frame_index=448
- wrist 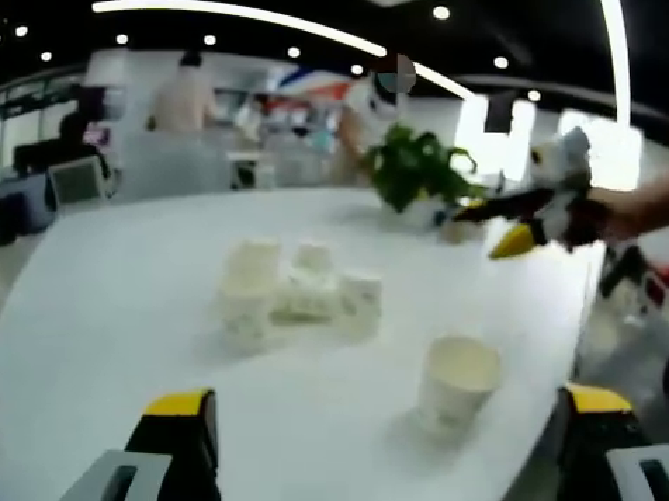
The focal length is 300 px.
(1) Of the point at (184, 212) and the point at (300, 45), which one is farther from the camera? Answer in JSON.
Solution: {"result": "point at (300, 45)"}
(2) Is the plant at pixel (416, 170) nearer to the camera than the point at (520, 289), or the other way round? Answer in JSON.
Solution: {"result": "point at (520, 289)"}
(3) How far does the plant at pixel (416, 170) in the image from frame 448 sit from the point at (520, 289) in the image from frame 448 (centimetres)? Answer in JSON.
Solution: {"result_cm": 41.3}
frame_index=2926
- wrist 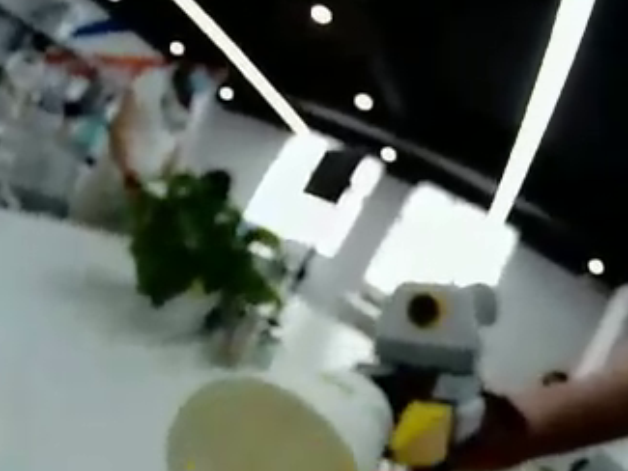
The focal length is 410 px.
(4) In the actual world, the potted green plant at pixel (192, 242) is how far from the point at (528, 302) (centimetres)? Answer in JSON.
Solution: {"result_cm": 490.9}
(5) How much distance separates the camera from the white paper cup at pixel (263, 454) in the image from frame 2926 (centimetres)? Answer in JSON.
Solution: {"result_cm": 10.1}
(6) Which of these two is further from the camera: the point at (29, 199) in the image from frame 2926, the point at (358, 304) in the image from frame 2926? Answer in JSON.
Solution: {"result": "point at (358, 304) in the image from frame 2926"}
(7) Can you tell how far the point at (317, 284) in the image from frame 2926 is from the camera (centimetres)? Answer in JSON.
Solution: {"result_cm": 519.0}
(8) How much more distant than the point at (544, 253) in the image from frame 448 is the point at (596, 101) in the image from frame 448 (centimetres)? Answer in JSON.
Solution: {"result_cm": 204.9}
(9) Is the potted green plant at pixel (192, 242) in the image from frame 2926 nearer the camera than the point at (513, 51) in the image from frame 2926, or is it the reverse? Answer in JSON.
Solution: {"result": "potted green plant at pixel (192, 242) in the image from frame 2926"}
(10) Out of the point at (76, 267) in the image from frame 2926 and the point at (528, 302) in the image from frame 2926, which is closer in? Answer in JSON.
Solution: {"result": "point at (76, 267) in the image from frame 2926"}
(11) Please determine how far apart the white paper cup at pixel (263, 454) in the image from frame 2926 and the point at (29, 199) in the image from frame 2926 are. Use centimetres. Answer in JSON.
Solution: {"result_cm": 268.5}
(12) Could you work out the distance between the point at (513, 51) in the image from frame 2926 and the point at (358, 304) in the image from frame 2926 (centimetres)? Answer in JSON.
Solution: {"result_cm": 247.2}
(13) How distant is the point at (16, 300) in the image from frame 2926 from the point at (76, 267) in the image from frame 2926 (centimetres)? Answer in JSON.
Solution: {"result_cm": 30.1}
